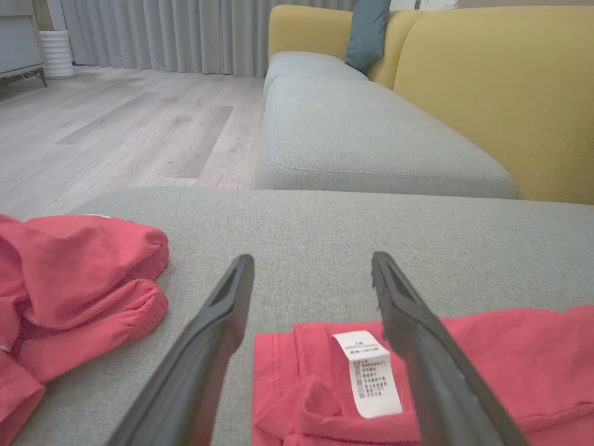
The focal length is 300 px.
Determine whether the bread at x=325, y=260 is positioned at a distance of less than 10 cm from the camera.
Not found.

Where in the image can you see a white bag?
Not in view.

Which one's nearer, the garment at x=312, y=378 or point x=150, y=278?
garment at x=312, y=378

